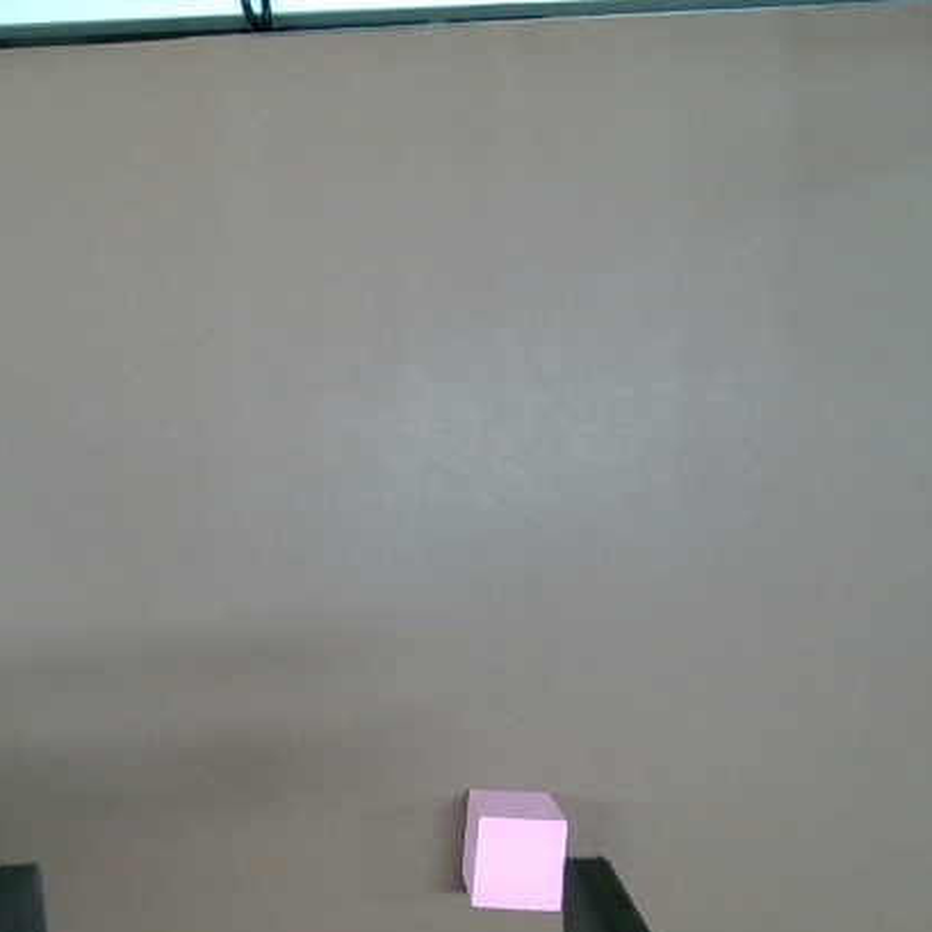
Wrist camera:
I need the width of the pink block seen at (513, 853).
6.4 cm
